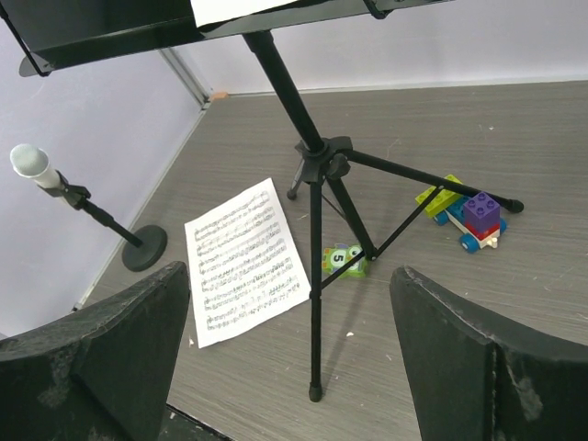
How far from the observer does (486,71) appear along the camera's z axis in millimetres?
722

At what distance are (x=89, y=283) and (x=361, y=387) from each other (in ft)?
2.29

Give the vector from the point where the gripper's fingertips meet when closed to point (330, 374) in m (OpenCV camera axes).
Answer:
(0.053, 0.195, 0.402)

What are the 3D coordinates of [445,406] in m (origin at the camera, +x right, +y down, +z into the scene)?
(0.037, 0.045, 0.095)

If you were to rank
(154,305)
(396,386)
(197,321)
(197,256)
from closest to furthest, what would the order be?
(154,305) → (396,386) → (197,321) → (197,256)

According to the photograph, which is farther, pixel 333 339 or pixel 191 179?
pixel 191 179

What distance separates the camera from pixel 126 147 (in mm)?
970

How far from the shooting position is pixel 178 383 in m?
0.64

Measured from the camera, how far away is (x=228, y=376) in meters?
0.61

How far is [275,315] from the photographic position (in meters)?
0.64

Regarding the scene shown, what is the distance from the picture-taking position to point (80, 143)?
34.52 inches

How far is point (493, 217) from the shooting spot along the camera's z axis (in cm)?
51.0

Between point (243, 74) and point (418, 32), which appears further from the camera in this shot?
point (243, 74)

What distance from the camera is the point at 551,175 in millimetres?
579

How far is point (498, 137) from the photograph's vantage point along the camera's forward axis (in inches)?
25.70

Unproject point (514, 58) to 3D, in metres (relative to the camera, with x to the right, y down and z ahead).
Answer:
(0.382, -0.280, 0.681)

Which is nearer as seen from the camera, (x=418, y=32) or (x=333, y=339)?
(x=333, y=339)

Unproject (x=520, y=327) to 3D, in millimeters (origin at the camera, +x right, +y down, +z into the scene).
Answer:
(49, 23, 85)

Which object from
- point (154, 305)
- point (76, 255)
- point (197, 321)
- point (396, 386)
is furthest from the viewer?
point (76, 255)

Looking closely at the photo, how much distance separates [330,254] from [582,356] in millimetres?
575

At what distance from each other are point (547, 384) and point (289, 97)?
1.137 ft

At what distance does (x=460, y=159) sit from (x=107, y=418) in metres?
0.67

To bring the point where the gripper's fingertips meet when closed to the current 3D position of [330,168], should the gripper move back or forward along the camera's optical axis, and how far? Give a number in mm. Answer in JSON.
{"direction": "forward", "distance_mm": 268}

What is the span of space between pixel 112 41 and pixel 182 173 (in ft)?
2.23

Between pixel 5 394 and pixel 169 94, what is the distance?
1.10 meters

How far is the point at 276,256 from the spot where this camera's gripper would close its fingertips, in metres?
0.56

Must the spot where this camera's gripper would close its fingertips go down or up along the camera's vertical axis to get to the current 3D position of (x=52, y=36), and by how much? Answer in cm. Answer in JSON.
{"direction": "up", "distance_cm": 16.8}
